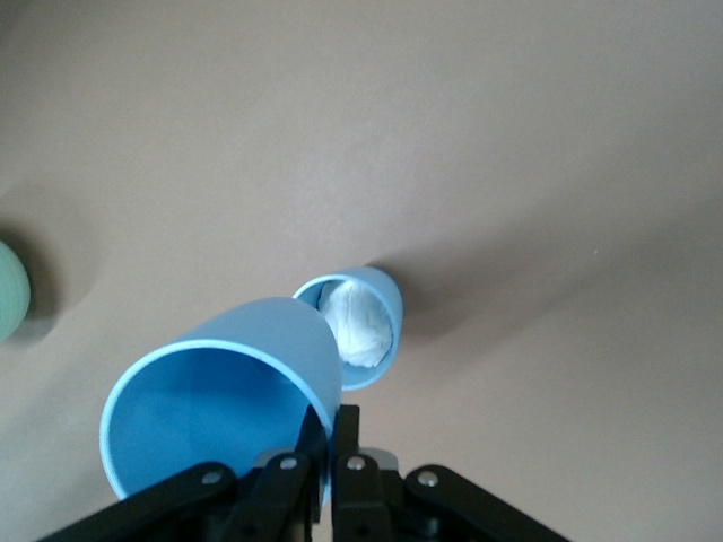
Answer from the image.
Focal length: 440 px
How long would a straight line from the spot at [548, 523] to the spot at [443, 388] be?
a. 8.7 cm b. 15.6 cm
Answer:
b.
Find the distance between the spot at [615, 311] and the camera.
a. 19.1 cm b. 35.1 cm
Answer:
b.
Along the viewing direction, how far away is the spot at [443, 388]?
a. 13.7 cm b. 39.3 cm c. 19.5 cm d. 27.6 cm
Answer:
b.
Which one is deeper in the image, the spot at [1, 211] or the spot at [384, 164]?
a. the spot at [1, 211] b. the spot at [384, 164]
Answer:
a.
